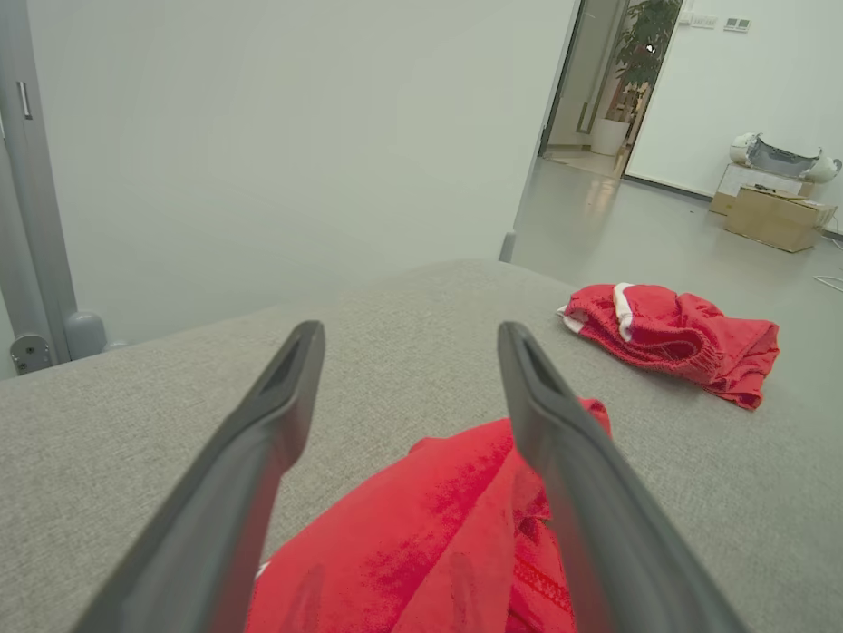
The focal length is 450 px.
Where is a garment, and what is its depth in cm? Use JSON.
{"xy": [664, 329], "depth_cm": 35.5}
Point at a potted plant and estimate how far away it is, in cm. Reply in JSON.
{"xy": [644, 42], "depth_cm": 399.6}
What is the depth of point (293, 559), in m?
0.149
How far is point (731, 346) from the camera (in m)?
0.374
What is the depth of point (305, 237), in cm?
72.9
